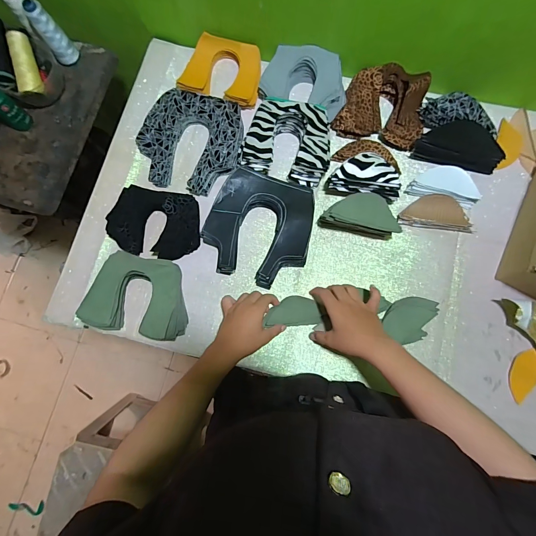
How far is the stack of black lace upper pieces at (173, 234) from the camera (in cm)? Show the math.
Edges: (106, 222), (199, 222)
True size ≈ 17.2 cm
Size in pixels = 199 - 106 = 93 px
Focal length ≈ 300 px
Distance from the camera = focal length × true size / size in pixels = 300 × 17.2 / 93 = 55.5 cm
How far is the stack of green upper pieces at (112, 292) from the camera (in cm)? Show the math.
Edges: (82, 300), (188, 323)
True size ≈ 19.2 cm
Size in pixels = √((188 - 82)² + (323 - 300)²) = 108 px
Distance from the camera = focal length × true size / size in pixels = 300 × 19.2 / 108 = 53.3 cm
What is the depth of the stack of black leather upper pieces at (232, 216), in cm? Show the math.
Edges: (293, 184), (259, 287)
True size ≈ 19.7 cm
Size in pixels = √((293 - 259)² + (287 - 184)²) = 108 px
Distance from the camera = focal length × true size / size in pixels = 300 × 19.7 / 108 = 54.7 cm
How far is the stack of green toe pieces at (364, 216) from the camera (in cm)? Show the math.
Edges: (320, 215), (401, 231)
True size ≈ 14.5 cm
Size in pixels = √((401 - 320)² + (231 - 215)²) = 83 px
Distance from the camera = focal length × true size / size in pixels = 300 × 14.5 / 83 = 52.4 cm
